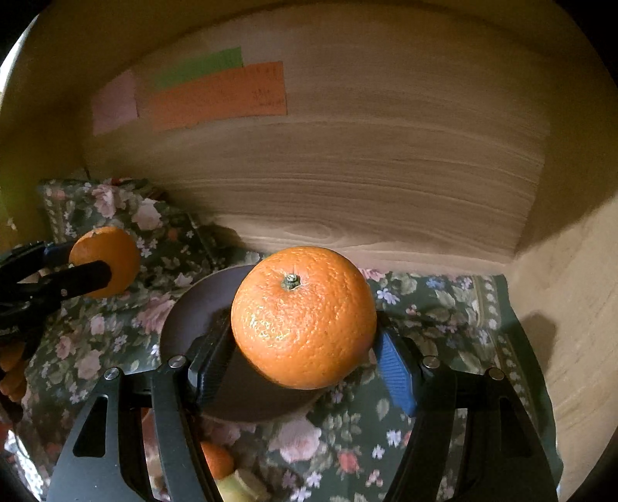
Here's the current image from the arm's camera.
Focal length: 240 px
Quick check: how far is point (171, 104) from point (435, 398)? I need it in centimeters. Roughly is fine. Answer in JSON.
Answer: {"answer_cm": 37}
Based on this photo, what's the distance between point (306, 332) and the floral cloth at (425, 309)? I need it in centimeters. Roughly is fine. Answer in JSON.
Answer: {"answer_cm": 22}
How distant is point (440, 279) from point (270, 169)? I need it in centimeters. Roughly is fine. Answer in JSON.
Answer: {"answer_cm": 26}
